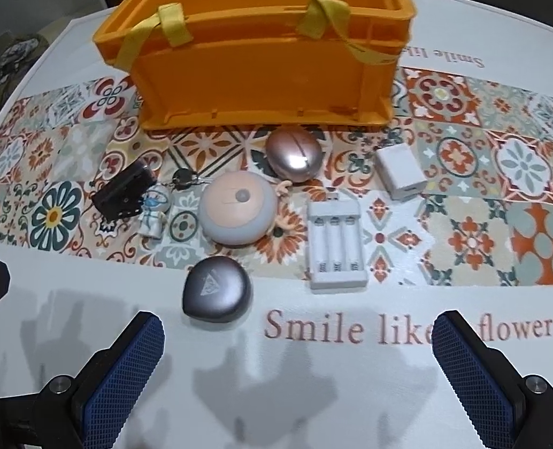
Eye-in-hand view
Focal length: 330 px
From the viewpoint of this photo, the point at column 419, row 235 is 28.1cm away.
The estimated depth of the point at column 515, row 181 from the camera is 29.4cm.
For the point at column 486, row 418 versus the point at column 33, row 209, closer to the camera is the point at column 486, row 418.
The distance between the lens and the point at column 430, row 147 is 32.1cm.
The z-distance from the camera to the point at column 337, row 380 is 23.8cm.
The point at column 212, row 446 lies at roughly 22.4cm from the camera.
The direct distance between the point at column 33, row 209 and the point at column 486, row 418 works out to 47.5cm.
